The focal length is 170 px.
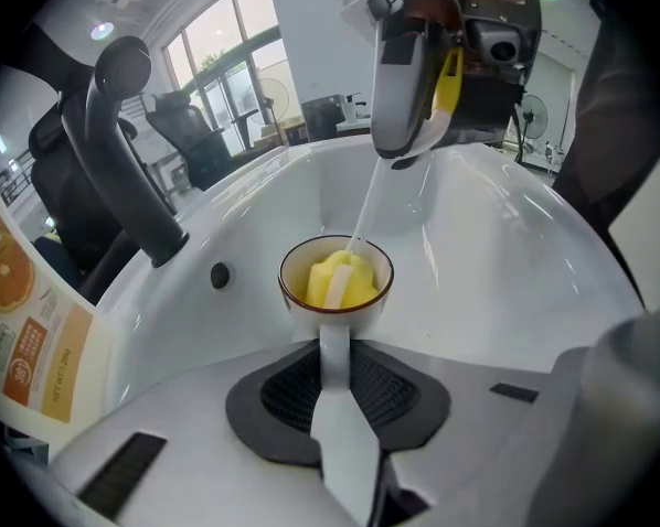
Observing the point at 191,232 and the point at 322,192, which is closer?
the point at 191,232

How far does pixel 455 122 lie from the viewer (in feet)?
0.232

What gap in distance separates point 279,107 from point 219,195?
402.9cm

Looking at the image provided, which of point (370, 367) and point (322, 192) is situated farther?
point (322, 192)

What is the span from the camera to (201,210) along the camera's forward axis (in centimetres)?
16.8

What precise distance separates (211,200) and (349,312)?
21.6 cm

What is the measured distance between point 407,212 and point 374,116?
0.685 ft

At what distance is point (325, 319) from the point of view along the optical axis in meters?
0.096

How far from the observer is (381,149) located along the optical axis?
8.1 centimetres

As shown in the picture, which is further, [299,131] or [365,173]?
[299,131]

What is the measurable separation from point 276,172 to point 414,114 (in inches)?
7.25

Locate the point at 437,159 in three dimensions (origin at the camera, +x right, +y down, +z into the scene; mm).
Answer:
(167, -162, 205)

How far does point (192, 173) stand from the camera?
810 millimetres

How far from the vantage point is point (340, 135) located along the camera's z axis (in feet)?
2.471

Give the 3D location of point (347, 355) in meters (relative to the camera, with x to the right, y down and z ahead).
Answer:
(0.010, 0.054, 0.091)

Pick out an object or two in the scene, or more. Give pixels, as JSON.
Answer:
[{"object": "cup", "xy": [297, 272]}]

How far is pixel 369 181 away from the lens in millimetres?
258

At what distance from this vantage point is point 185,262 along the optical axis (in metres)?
0.105
